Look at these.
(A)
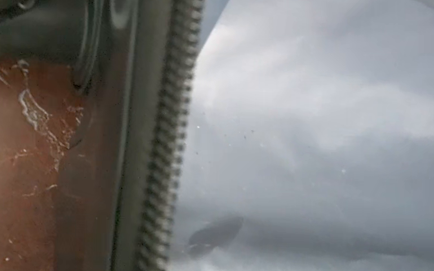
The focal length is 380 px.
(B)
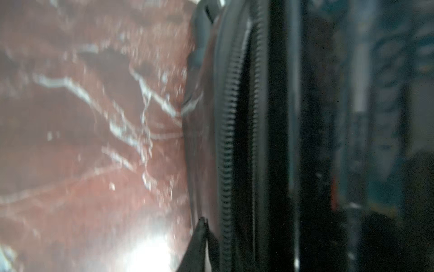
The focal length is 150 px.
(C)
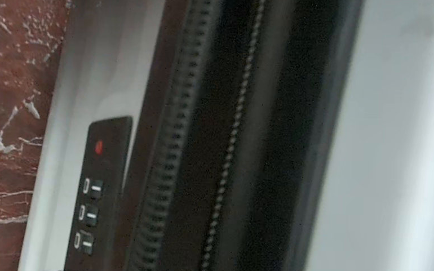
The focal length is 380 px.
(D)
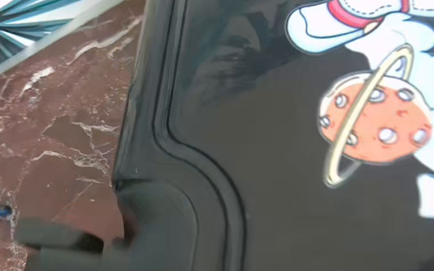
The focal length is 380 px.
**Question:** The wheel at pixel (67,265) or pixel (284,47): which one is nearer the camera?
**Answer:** the wheel at pixel (67,265)

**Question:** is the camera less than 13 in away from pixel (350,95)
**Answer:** yes

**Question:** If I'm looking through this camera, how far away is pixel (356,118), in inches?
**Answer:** 7.3 in

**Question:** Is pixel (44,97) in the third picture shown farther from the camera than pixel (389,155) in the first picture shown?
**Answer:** no

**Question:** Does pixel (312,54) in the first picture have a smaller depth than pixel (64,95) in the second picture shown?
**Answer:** no

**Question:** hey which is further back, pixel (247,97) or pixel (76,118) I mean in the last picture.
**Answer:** pixel (76,118)

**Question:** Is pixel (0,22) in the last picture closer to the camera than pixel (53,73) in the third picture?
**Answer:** no

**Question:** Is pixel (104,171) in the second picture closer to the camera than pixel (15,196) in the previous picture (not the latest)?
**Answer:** yes

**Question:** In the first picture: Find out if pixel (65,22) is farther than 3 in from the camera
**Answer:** yes

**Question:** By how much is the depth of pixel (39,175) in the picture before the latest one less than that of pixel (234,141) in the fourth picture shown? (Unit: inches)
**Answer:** 1.2 in

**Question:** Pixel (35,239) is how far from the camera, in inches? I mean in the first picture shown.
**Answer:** 5.9 in

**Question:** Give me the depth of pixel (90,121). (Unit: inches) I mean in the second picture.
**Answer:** 5.1 in

